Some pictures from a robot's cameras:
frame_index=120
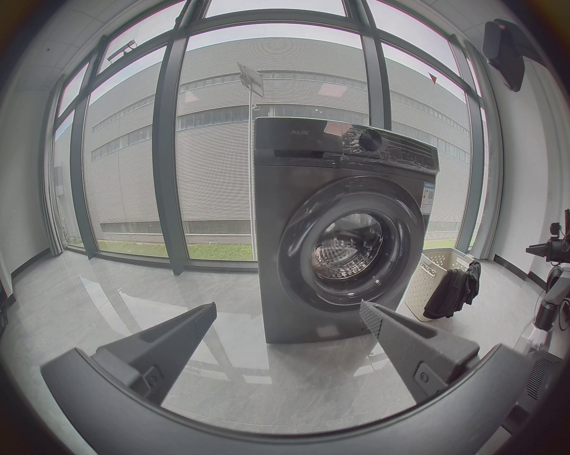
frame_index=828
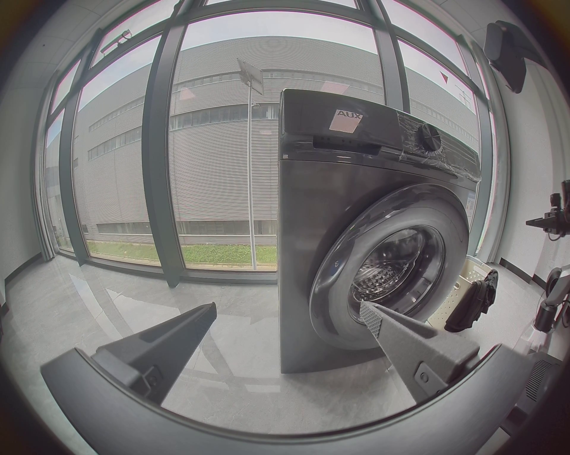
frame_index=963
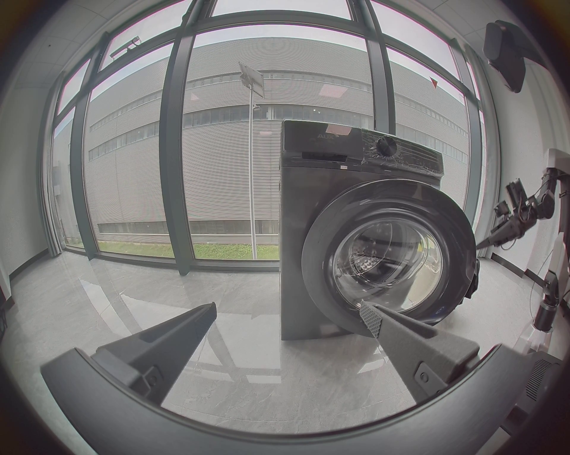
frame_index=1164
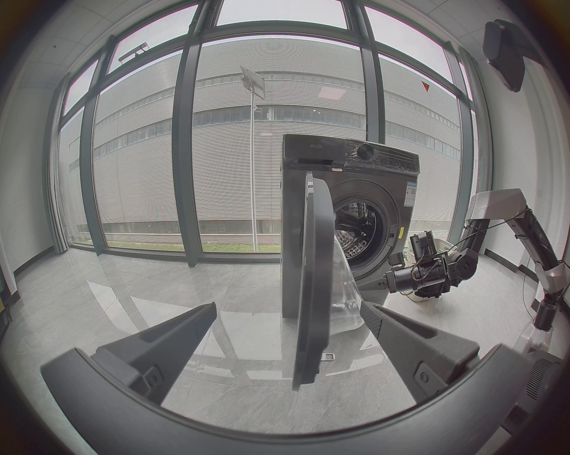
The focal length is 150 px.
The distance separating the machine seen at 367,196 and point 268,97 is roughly 101.3 cm.
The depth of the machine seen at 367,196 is 53.0 cm.
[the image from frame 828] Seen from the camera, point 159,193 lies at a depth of 74.3 cm.
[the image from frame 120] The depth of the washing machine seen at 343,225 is 45.8 cm.
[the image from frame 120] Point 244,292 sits 90.5 cm from the camera.
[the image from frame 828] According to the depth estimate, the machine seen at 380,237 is 25.1 cm from the camera.
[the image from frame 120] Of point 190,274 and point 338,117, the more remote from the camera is point 190,274.
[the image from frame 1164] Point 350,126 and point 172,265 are 186.2 cm apart.
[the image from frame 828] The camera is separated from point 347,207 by 25.0 cm.
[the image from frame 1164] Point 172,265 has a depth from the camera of 113.3 cm.
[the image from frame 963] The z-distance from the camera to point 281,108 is 84.6 cm.
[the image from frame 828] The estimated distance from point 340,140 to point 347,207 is 10.9 cm.
